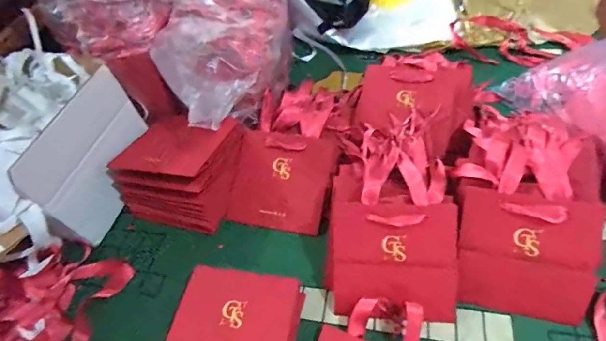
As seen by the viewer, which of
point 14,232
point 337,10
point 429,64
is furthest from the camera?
point 337,10

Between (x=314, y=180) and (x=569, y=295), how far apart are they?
0.33 meters

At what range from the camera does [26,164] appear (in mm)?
430

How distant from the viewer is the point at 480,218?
0.41m

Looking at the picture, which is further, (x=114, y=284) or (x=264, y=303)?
(x=114, y=284)

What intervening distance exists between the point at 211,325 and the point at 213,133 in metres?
0.25

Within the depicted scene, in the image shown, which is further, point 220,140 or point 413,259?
point 220,140

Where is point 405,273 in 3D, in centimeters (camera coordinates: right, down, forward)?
(11.9, 11.9, 41.8)

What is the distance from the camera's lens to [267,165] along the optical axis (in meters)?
0.54

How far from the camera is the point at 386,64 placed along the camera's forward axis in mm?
583

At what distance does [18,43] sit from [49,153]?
20.7 cm

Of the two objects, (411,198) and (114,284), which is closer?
(411,198)

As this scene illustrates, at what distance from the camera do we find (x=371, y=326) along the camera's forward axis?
16.89 inches

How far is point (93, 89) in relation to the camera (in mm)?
481

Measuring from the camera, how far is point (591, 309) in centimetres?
38.8

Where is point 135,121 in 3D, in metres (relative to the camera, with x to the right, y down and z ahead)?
(-0.247, -0.073, 0.554)

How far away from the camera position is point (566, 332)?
0.39 meters

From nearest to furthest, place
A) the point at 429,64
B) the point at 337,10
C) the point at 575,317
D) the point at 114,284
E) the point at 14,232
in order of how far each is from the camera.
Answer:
1. the point at 575,317
2. the point at 14,232
3. the point at 114,284
4. the point at 429,64
5. the point at 337,10

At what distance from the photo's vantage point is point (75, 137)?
472 millimetres

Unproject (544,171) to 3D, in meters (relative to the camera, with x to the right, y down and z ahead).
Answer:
(0.280, 0.001, 0.412)

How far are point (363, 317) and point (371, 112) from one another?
0.968 feet

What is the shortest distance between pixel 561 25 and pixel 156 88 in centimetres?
76.7

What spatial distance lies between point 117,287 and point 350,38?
579mm
